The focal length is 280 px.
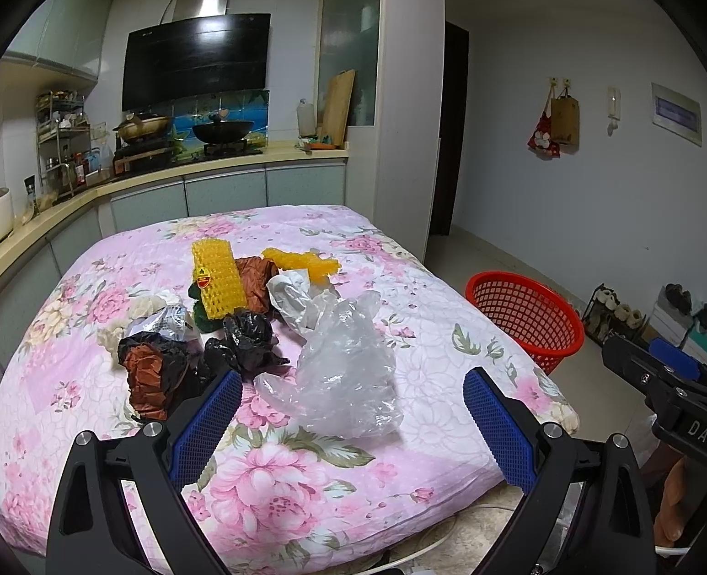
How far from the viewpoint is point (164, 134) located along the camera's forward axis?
101.0 centimetres

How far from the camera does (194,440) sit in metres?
0.066

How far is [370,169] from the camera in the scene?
1087mm

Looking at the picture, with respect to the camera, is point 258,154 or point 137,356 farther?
point 258,154

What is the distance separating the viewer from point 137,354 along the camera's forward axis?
0.133m

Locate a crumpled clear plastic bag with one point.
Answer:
[345, 369]

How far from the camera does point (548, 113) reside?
1312 millimetres

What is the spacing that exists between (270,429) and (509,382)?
0.686 feet

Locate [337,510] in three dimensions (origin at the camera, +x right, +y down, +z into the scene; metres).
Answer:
(-0.009, 0.135, 0.132)

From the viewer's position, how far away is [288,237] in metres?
0.476

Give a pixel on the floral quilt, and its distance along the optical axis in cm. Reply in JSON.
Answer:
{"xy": [397, 448], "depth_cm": 17.1}

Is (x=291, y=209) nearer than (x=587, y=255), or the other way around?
(x=291, y=209)

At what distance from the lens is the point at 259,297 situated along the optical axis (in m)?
0.273

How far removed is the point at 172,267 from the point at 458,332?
0.410 meters

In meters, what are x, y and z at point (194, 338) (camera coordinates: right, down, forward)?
(-0.139, 0.044, 0.215)

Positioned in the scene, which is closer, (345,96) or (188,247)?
(188,247)

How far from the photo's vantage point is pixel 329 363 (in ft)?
0.550

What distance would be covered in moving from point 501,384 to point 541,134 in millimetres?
1986

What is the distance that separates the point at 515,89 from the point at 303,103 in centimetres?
158.6
